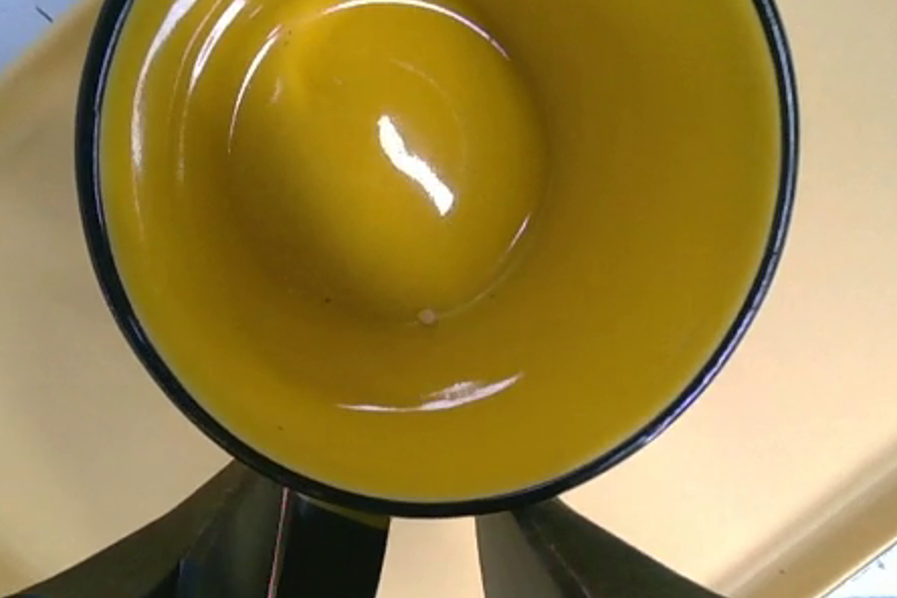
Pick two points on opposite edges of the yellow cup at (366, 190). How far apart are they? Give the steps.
Actual size ≈ 8.5 cm
Edges: (81, 190), (790, 190)
Apparent size = 790 − 81 = 709 px
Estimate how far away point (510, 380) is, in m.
0.117
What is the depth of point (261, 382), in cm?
11.0
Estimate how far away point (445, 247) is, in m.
0.133
